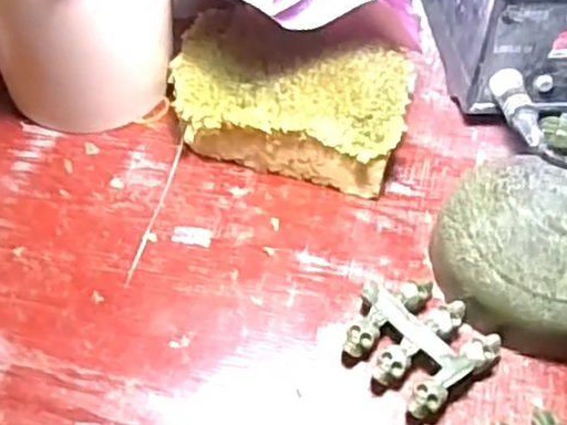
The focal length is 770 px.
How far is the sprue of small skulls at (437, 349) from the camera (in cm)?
35.4
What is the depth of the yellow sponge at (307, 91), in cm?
43.7
